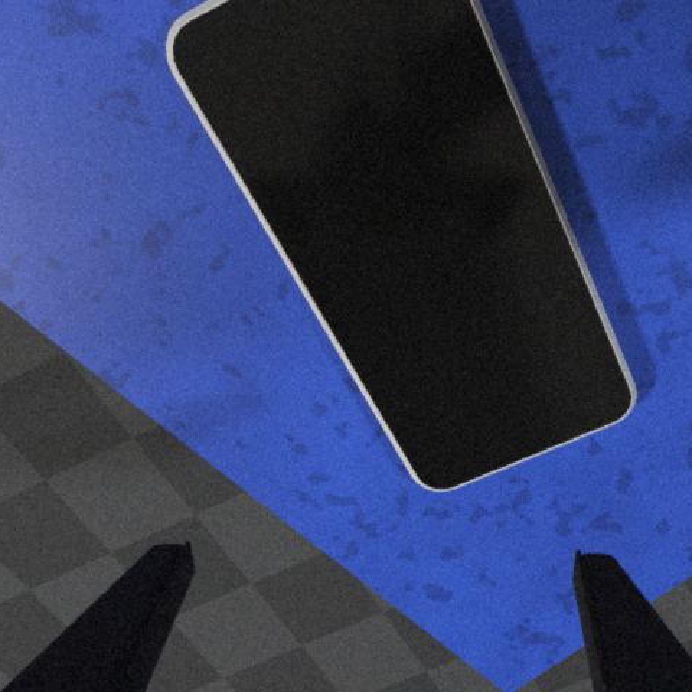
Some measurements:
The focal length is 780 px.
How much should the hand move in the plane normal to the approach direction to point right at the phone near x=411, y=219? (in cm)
The move is 0.1 centimetres right and 3.2 centimetres up.
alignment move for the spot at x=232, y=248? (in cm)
Just 4.8 centimetres left and 2.2 centimetres up.
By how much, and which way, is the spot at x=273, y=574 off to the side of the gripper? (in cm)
It comes to 4.8 centimetres left.
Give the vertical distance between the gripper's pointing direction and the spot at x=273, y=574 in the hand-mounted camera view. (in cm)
Move 9.3 centimetres down.
